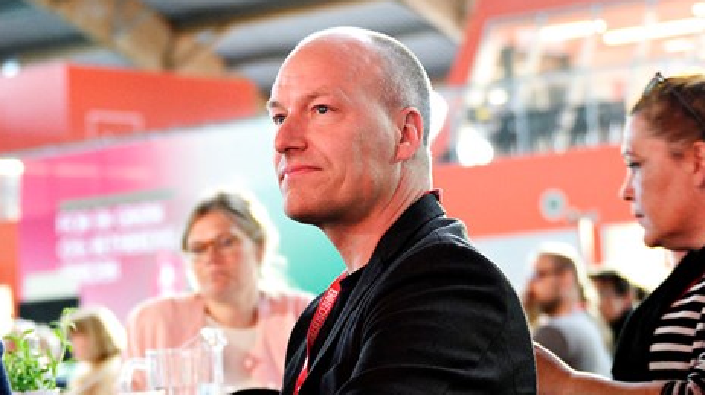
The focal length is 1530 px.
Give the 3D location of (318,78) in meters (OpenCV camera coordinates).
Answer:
(-0.04, -0.15, 1.92)

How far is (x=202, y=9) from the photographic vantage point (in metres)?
19.8

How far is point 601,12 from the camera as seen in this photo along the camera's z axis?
14527 mm

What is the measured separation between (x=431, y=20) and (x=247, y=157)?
5.47 m

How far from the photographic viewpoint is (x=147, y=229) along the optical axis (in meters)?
13.7

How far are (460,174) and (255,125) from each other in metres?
1.83

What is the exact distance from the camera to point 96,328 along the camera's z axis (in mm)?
5581

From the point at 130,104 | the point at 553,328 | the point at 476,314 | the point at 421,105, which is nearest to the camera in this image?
the point at 476,314

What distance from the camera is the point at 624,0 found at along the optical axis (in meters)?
14.4

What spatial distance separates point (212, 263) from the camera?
416cm

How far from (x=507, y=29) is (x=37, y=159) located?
4.82m

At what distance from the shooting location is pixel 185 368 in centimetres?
285

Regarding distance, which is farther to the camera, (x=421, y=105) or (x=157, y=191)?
(x=157, y=191)

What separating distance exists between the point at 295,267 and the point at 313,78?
820cm

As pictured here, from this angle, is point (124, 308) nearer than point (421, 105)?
No

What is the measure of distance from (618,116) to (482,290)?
11.4 meters

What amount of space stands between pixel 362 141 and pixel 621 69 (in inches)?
454

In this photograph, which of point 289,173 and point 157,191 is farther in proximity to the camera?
point 157,191

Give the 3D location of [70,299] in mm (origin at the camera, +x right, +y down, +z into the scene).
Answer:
(-2005, 728, 10796)

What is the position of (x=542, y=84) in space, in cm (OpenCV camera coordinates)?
(167, -99, 1352)

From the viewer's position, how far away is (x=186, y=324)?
4267mm

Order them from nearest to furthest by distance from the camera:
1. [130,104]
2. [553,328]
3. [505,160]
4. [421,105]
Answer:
[421,105]
[553,328]
[505,160]
[130,104]

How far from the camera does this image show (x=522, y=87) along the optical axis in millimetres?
13586
